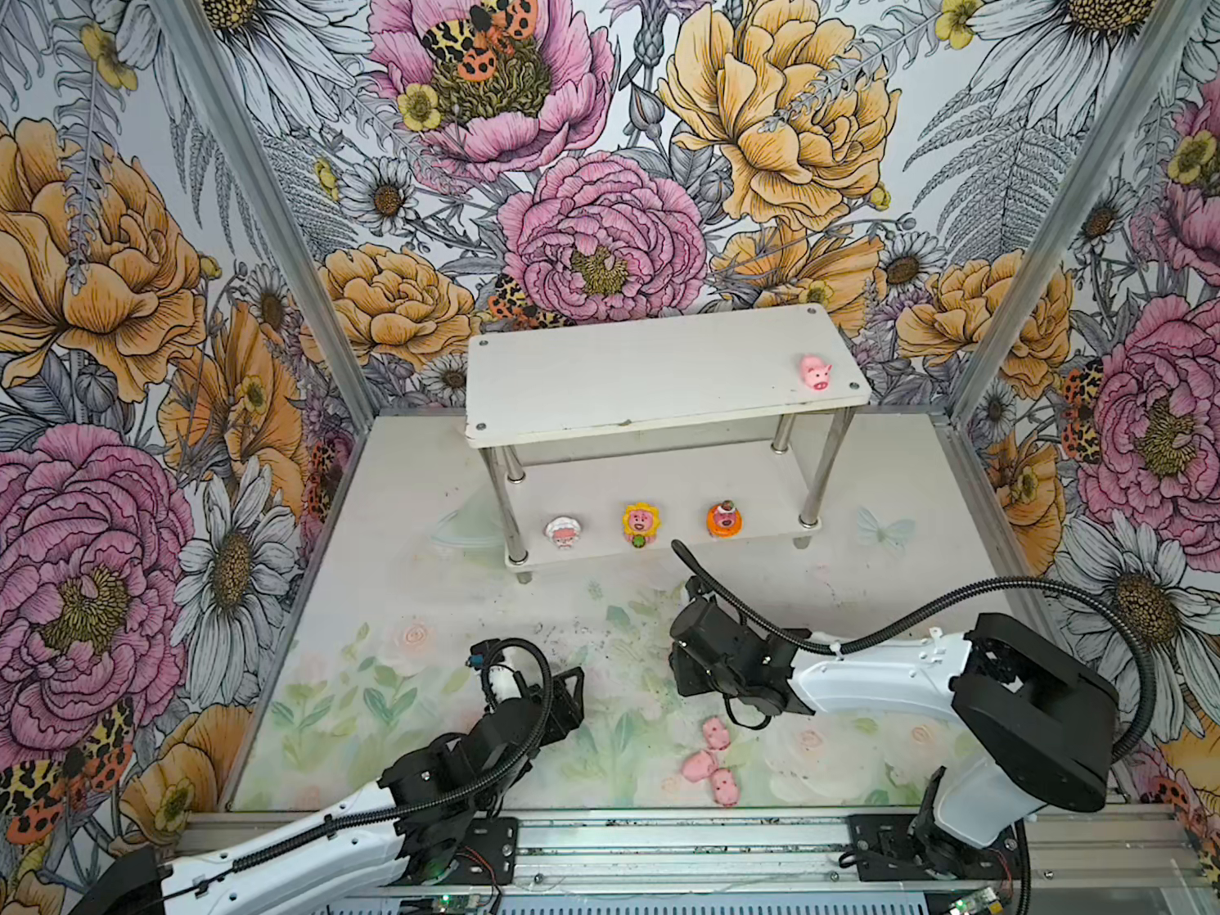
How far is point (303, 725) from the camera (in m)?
0.85
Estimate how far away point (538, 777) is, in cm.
80.6
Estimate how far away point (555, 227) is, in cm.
97.5
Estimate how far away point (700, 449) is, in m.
1.11
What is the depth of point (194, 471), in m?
0.78
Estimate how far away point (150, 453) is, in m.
0.71
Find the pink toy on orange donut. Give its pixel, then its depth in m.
(725, 520), 0.935 m
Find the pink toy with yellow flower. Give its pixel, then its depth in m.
(641, 521), 0.931 m
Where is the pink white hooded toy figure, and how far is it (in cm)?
(563, 530), 90.9 cm
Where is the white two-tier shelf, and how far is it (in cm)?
(723, 430), 121.1 cm
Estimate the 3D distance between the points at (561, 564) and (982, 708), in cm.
61.7
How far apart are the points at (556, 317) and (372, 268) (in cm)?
30.9
